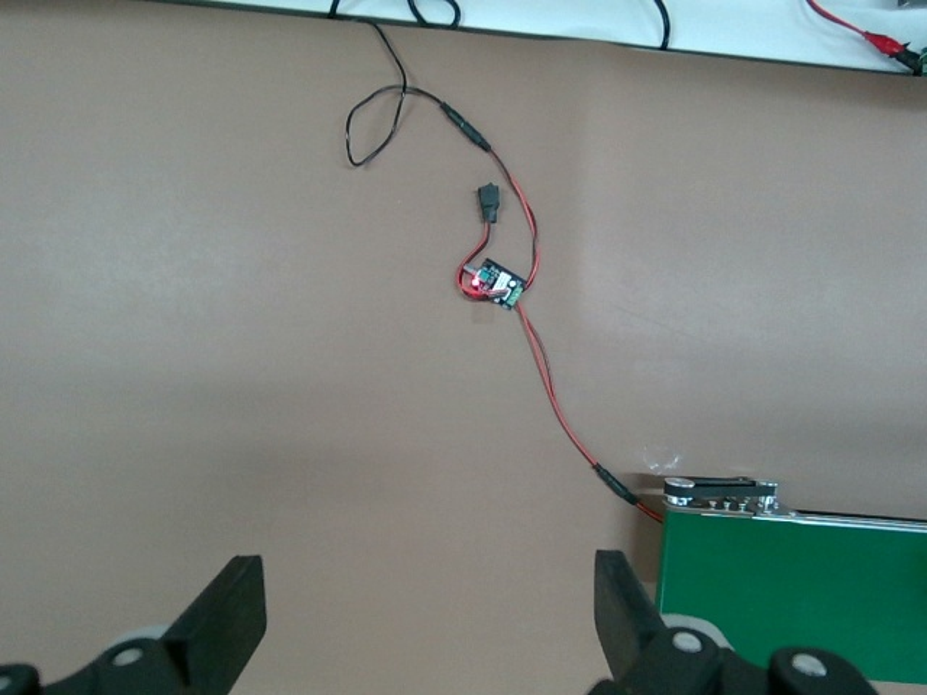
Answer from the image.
How much should the hand move in the plane at right angles to the fingers to point right at the board at (496,283)? (Unit: cm) Return JSON. Use signs: + is right and down.
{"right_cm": 3.8, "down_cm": -9.8}
How far is the board at (496,283) in front of your fingers, counting only the gripper's forward direction? (Unit: cm) Return JSON.
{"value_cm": 42.0}
